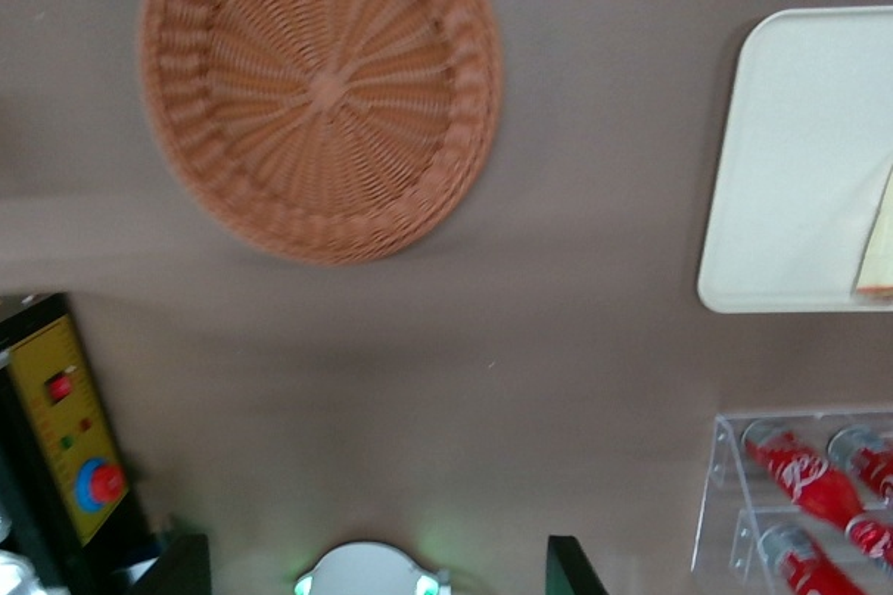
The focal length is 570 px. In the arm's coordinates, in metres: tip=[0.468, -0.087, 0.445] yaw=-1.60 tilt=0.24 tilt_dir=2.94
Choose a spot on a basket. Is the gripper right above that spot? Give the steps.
Basket: at (327, 125)
Going straight down, the gripper lands at: (428, 238)
Error right in the picture ≈ -0.089 m
Error up in the picture ≈ 0.105 m
Picture right, in the arm's axes = (cos(yaw), sin(yaw)) = (cos(-1.60), sin(-1.60)) = (-0.029, -1.000)
Picture up, in the arm's axes = (-sin(yaw), cos(yaw)) = (1.000, -0.029)
Move = error right × picture right + error up × picture up = -0.089 × (-0.029, -1.000) + 0.105 × (1.000, -0.029) = (0.108, 0.086) m
New position = tip + move = (0.468, -0.087) + (0.108, 0.086) = (0.576, -0.001) m
Length of the move = √(0.108² + 0.086²) = 0.138 m
Lined up (within 0.02 m)? 0.138 ≥ 0.02, so no
